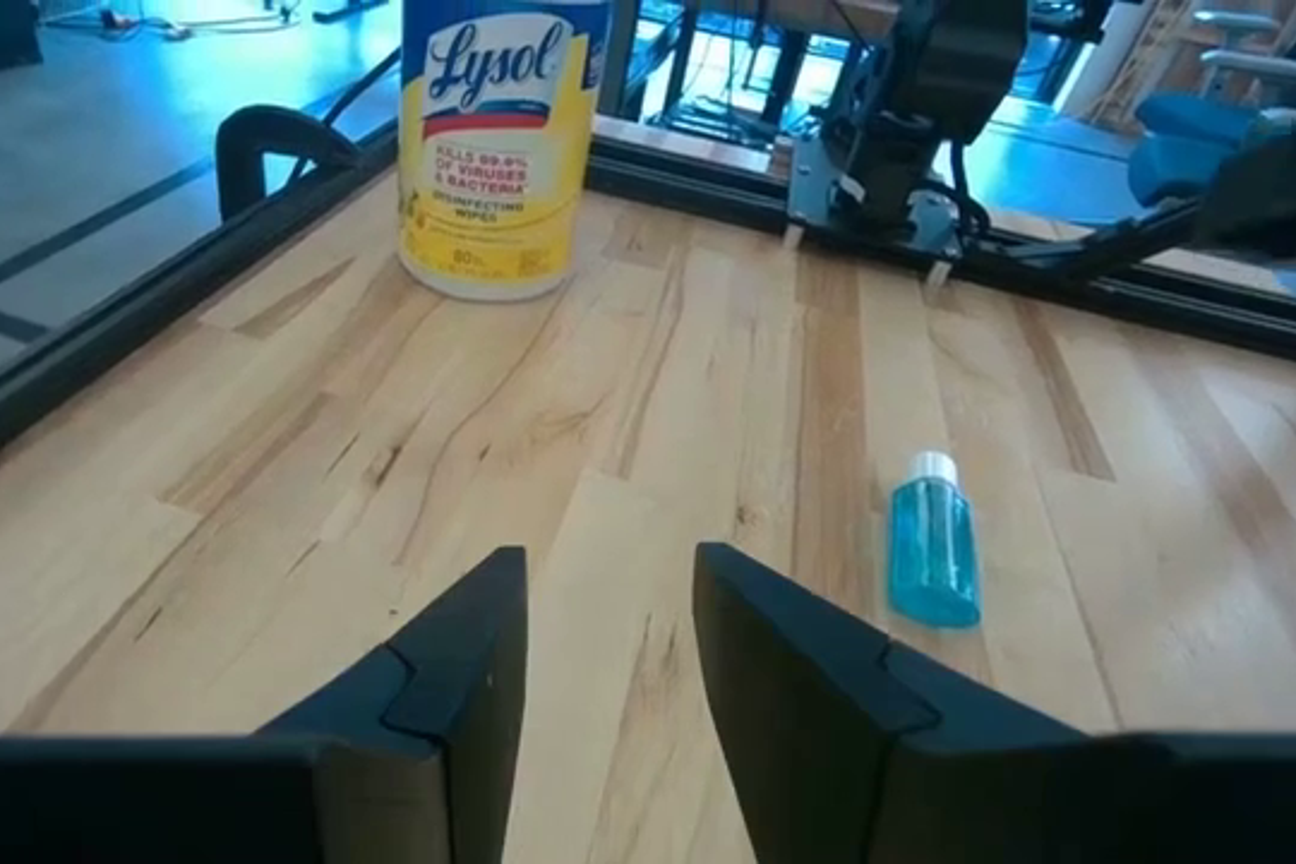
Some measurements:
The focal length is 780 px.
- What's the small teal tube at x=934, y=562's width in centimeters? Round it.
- 3 cm
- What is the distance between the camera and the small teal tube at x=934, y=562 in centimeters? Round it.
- 31 cm
